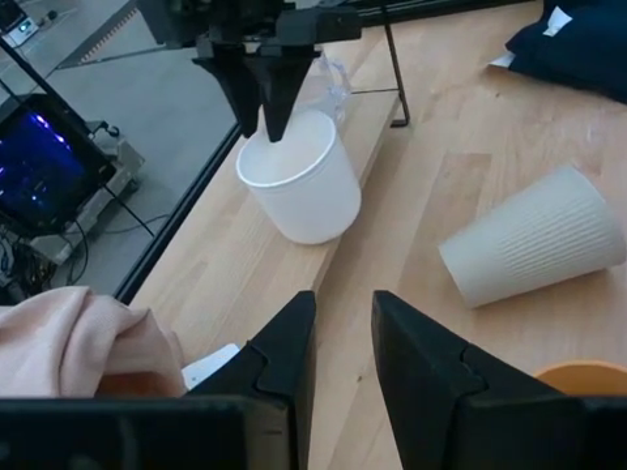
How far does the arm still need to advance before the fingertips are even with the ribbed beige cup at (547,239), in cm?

17 centimetres along the approach axis.

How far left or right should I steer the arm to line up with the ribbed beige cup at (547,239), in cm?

About 15 centimetres to the right, I think.

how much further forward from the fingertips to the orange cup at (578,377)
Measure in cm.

About 7 centimetres.

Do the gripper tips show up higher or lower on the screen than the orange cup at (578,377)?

In the photo, the gripper tips appear higher than the orange cup at (578,377).

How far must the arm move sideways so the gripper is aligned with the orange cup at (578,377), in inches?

Just about 5 inches to the right.

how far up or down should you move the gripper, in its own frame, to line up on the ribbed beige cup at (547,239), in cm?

Shift 4 centimetres down.

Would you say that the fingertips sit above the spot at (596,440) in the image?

Yes.

